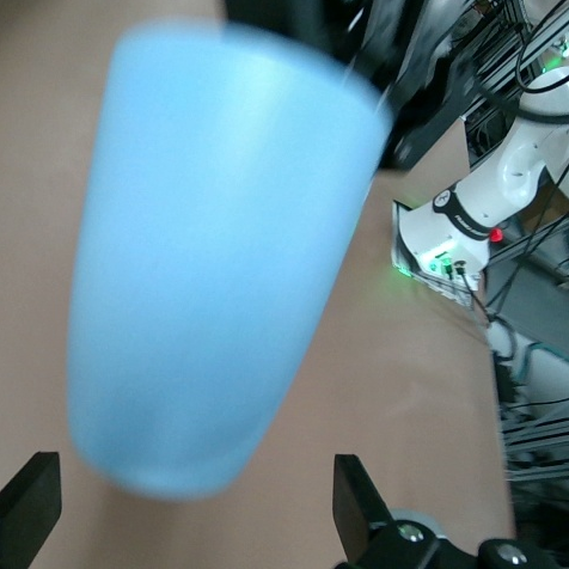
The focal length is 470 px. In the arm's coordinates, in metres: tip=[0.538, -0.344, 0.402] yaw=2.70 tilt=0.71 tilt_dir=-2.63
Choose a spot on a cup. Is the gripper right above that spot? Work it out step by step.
Cup: pixel (213, 257)
Spot straight below the gripper: (166, 472)
Gap right in the image ≈ -0.007 m, ignoring height (the point only appears right of the landing spot because of the viewpoint)
Gap up in the image ≈ 0.067 m
Image right, in the arm's axes = (cos(yaw), sin(yaw)) = (cos(2.70), sin(2.70)) = (-0.904, 0.427)
Image up, in the arm's axes = (-sin(yaw), cos(yaw)) = (-0.427, -0.904)
Move = gap right · image right + gap up · image up = -0.007 · (-0.904, 0.427) + 0.067 · (-0.427, -0.904) = (-0.022, -0.064) m
Target = tip + move = (0.538, -0.344) + (-0.022, -0.064) = (0.516, -0.408) m
Length of the move = √((-0.022)² + (-0.064)²) = 0.068 m
Lined up (within 0.02 m)? 0.068 ≥ 0.02, so no
